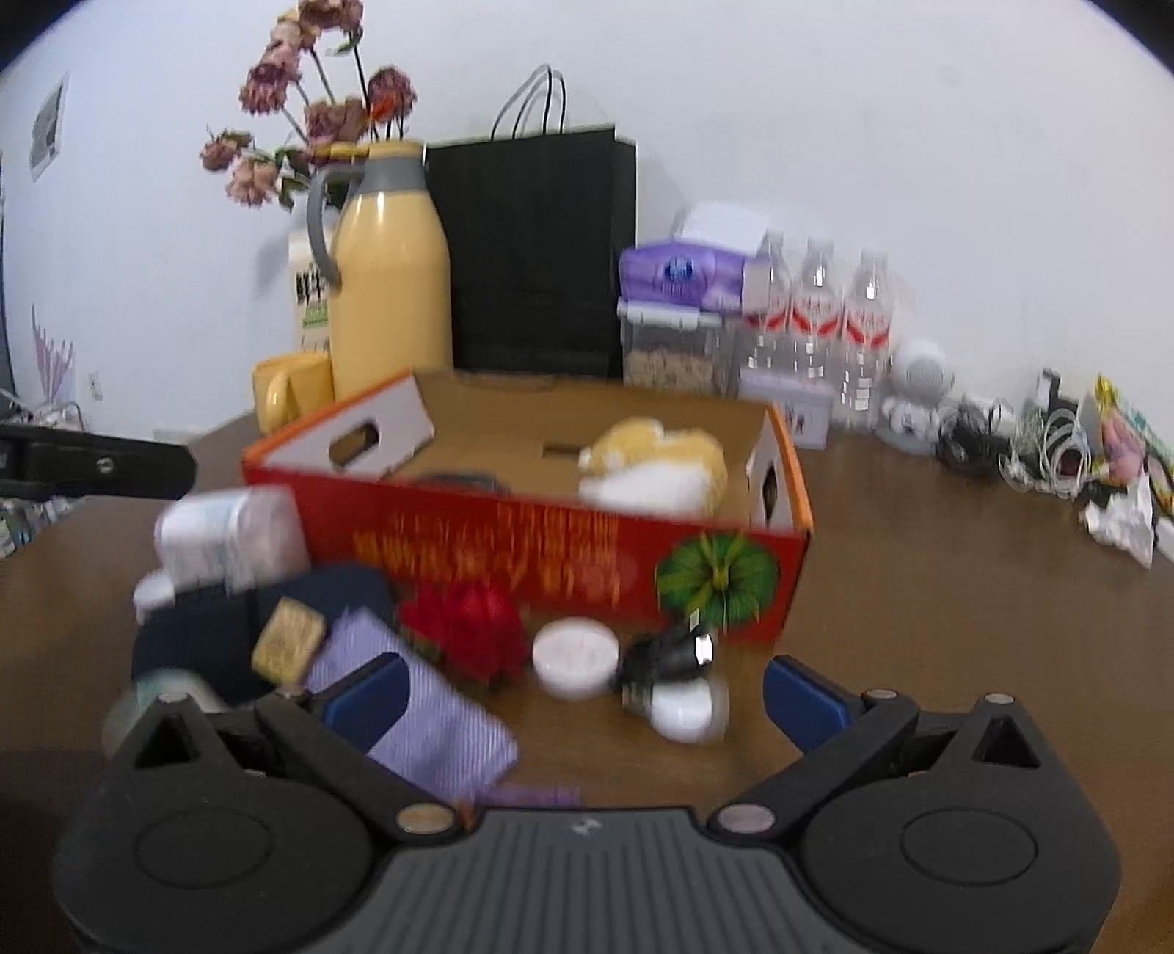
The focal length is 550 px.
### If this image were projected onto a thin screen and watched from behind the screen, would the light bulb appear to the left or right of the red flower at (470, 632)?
left

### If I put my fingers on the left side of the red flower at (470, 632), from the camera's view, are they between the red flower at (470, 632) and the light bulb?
no

